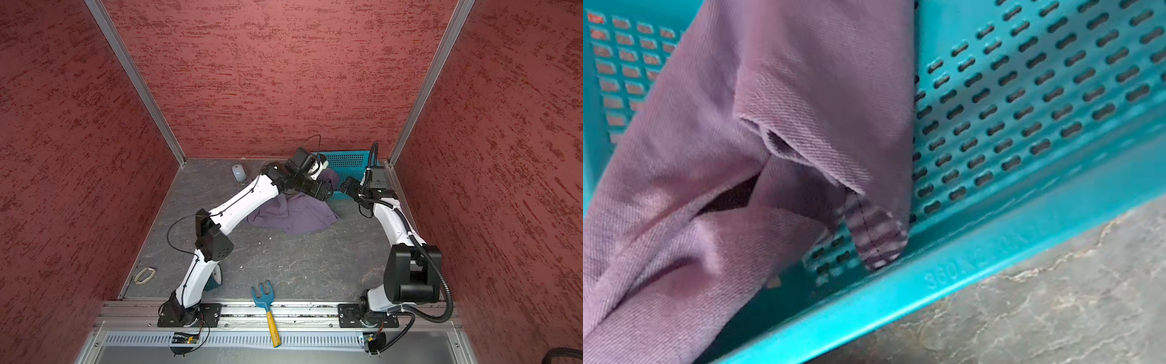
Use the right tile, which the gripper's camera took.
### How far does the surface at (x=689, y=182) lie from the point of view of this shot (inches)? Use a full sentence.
In camera coordinates, the surface at (x=689, y=182) has a depth of 9.8 in.

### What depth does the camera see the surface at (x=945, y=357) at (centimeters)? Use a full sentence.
From the viewpoint of this photo, the surface at (x=945, y=357) is 25.5 cm away.

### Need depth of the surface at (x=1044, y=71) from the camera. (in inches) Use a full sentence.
In this image, the depth of the surface at (x=1044, y=71) is roughly 9.5 in.

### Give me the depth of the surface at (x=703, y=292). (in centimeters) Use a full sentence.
The camera is separated from the surface at (x=703, y=292) by 21.0 cm.

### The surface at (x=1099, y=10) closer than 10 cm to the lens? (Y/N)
N

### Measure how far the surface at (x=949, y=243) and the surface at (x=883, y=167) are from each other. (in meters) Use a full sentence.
A straight line from the surface at (x=949, y=243) to the surface at (x=883, y=167) would be 0.101 m long.

